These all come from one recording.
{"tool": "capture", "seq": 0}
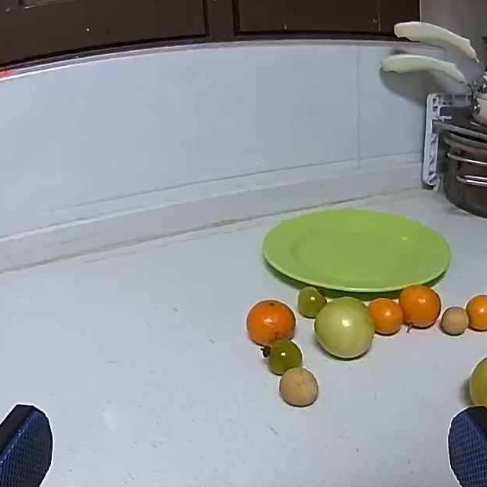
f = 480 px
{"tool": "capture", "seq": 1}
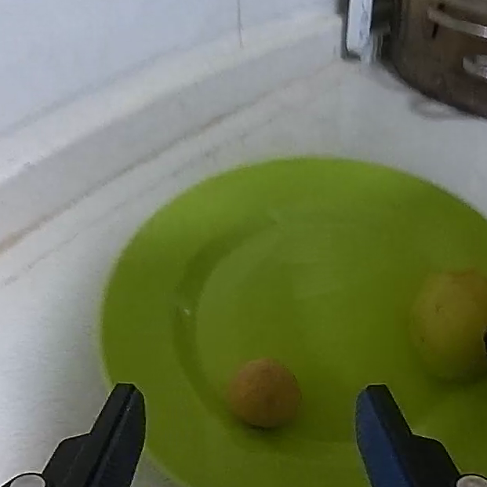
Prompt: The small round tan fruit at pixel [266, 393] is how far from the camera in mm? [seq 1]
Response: 181

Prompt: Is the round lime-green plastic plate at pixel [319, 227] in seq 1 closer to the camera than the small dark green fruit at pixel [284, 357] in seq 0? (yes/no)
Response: Yes.

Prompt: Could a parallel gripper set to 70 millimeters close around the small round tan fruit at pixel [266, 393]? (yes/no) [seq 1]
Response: Yes.

